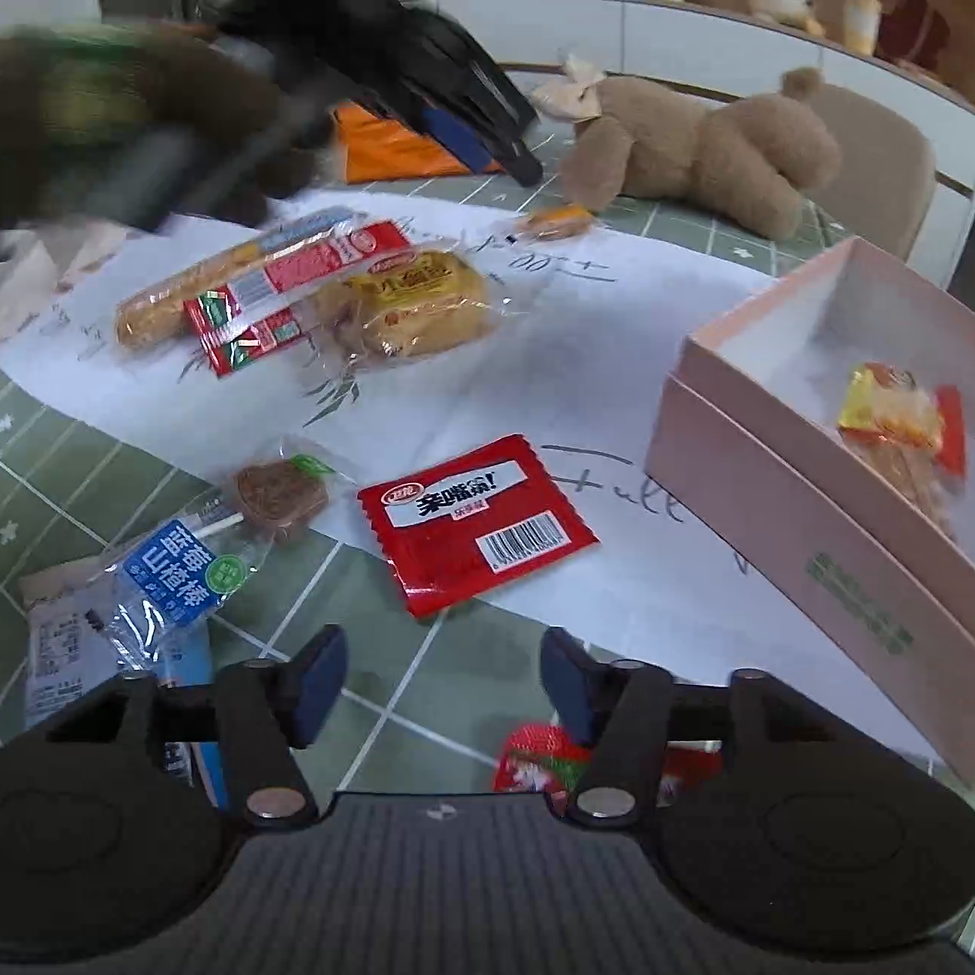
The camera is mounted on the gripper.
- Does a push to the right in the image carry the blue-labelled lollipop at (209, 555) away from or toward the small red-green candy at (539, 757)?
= toward
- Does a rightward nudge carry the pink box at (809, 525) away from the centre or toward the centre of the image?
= away from the centre
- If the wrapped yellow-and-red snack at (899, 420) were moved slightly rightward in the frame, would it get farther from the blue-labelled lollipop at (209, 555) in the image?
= yes
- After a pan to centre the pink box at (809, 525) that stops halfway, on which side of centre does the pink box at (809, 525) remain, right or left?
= right
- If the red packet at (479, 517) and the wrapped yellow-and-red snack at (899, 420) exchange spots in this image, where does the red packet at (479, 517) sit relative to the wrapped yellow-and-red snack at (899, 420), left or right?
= right
